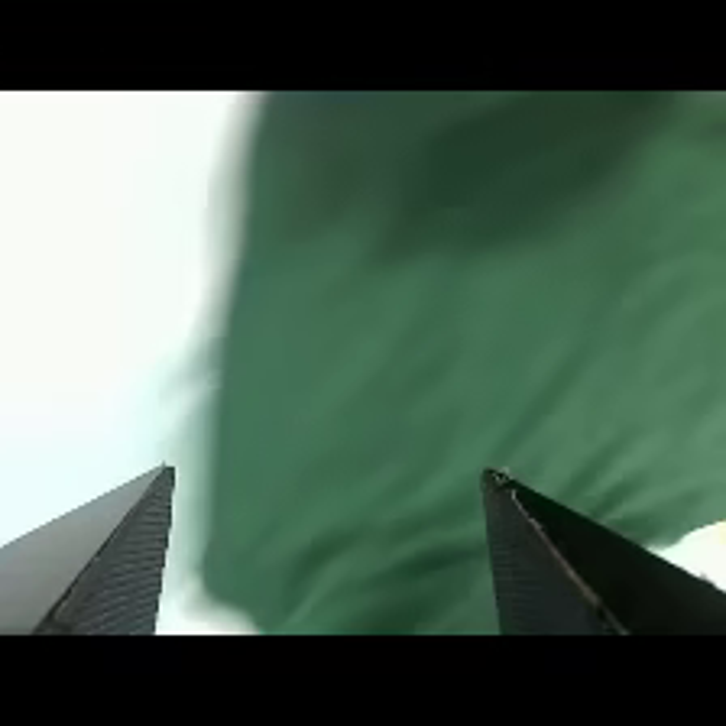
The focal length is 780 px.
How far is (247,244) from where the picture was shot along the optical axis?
0.249 metres

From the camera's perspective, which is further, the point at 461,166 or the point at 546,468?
the point at 546,468

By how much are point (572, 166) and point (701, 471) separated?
0.747 ft

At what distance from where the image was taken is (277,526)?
308 mm

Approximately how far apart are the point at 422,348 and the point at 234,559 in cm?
11.0

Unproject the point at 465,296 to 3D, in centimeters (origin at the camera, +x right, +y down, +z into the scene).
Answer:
(4.9, -3.0, 29.9)

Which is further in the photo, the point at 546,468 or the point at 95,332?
the point at 546,468

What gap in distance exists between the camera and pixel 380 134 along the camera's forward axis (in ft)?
0.811

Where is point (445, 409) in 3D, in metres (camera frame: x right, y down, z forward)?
(0.045, 0.014, 0.325)

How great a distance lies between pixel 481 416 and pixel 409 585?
0.086 metres

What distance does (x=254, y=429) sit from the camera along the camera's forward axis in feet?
0.938

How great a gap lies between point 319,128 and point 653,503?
0.971ft

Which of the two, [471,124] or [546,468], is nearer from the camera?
[471,124]

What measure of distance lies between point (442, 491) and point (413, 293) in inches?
3.98

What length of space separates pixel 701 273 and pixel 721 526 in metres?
0.189

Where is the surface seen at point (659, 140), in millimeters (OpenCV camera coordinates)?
(126, -92, 305)

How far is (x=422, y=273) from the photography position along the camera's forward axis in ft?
0.933

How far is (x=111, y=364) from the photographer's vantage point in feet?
0.811

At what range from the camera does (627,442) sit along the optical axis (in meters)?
0.392

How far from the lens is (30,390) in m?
0.238

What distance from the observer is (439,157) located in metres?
0.261
